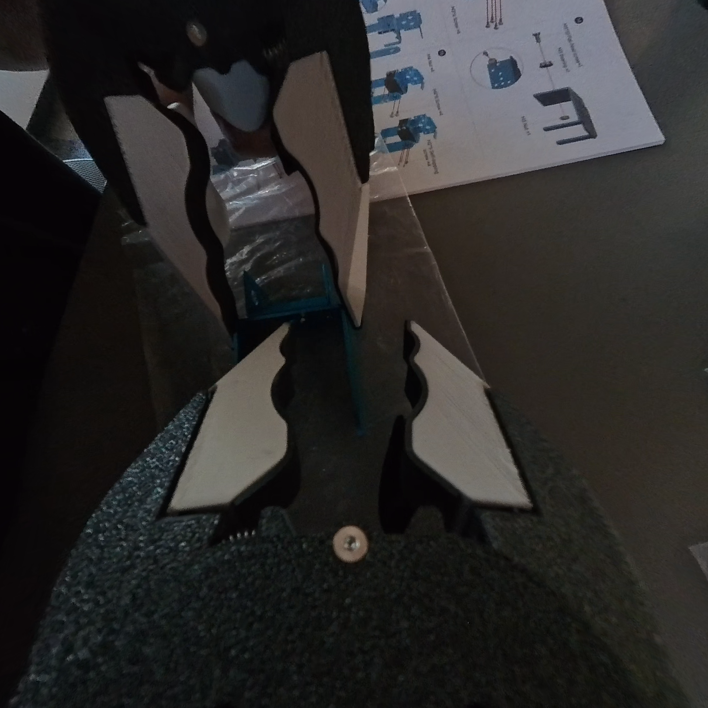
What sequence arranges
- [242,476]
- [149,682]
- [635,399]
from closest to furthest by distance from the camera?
1. [149,682]
2. [242,476]
3. [635,399]

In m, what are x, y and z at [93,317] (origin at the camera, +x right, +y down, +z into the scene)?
(-0.160, -0.023, 0.183)

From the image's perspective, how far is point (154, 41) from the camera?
9.3cm

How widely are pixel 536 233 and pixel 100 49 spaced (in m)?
0.20

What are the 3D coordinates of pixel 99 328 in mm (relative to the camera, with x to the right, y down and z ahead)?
(-155, -15, 181)

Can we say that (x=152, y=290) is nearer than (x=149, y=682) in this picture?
No

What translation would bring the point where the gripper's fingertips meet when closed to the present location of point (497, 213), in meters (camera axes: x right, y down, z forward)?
(0.085, -0.067, 0.022)

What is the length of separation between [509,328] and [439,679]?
152 millimetres

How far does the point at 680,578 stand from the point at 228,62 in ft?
0.90

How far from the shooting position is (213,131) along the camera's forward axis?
0.670 feet

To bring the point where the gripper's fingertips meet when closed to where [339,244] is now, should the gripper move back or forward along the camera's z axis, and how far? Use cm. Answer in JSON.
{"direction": "back", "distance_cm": 2.8}

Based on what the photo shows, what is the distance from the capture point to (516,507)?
6.1 centimetres

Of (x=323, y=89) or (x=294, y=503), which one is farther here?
(x=294, y=503)

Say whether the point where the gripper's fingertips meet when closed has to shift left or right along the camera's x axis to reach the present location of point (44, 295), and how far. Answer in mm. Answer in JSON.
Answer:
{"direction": "left", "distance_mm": 188}

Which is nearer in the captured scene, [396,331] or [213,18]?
[213,18]

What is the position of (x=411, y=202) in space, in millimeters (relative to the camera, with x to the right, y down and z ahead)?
(35, -92, 180)

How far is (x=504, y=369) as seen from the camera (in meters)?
0.15

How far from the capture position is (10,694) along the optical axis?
0.14m

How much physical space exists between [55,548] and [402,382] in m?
0.20

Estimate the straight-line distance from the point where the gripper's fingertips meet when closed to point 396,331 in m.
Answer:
0.03

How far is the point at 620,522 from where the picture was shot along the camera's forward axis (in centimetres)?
13.7

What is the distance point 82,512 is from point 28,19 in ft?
0.93

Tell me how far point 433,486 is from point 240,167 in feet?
0.72

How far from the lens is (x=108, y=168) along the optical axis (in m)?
0.11

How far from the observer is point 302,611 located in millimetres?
44

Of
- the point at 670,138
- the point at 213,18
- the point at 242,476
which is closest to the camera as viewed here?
the point at 242,476

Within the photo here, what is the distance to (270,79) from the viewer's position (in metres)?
0.12
